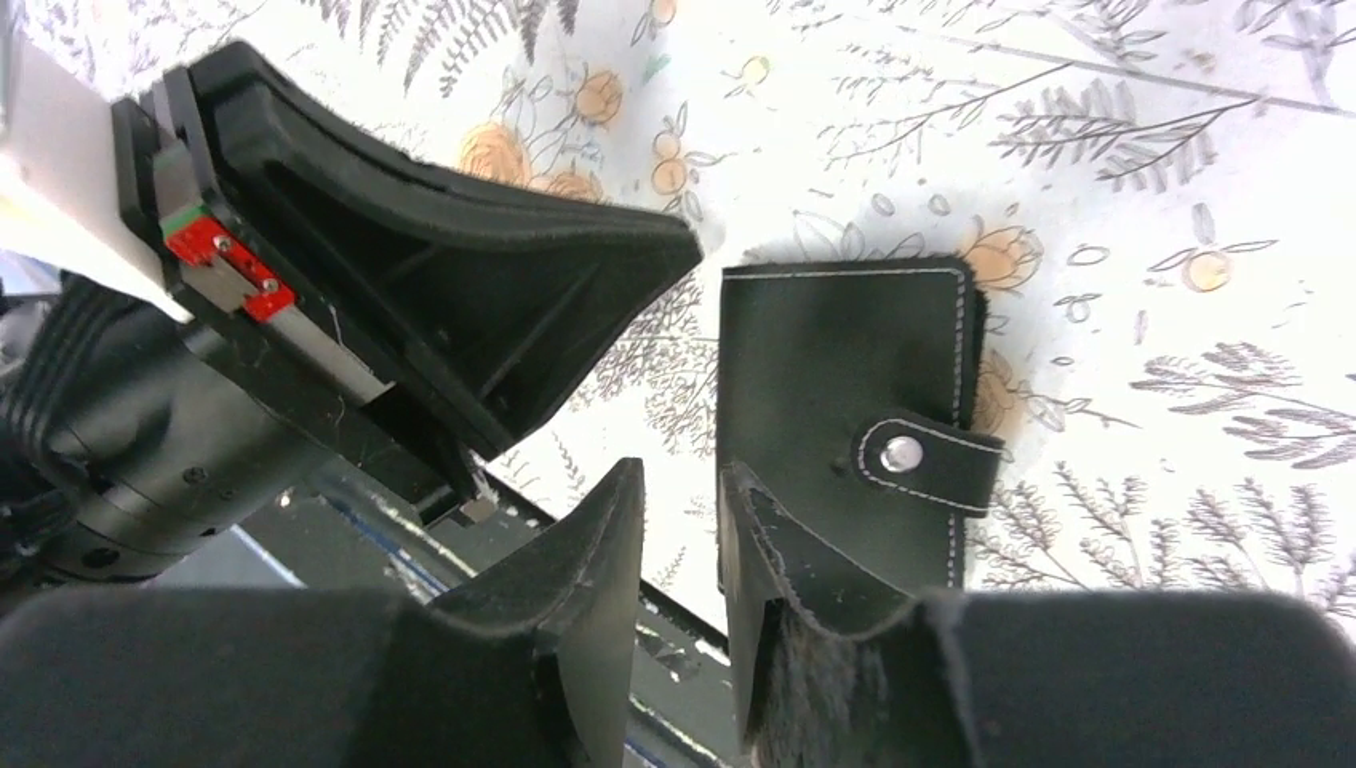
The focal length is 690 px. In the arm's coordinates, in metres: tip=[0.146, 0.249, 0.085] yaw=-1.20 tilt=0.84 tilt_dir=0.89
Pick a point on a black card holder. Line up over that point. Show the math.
Black card holder: at (849, 336)
Spot straight below the gripper: (786, 420)
Offset right in the picture ≈ 0.017 m
Offset up in the picture ≈ 0.025 m
Picture right, in the arm's axes = (cos(yaw), sin(yaw)) = (cos(-1.20), sin(-1.20)) = (0.362, -0.932)
Picture up, in the arm's axes = (-sin(yaw), cos(yaw)) = (0.932, 0.362)
Move = offset right · picture right + offset up · picture up = 0.017 · (0.362, -0.932) + 0.025 · (0.932, 0.362) = (0.029, -0.007) m
New position = tip + move = (0.146, 0.249) + (0.029, -0.007) = (0.175, 0.242) m
Length of the move = √(0.029² + (-0.007)²) = 0.030 m
Lined up to begin with (within 0.02 m)? 0.030 ≥ 0.02, so no
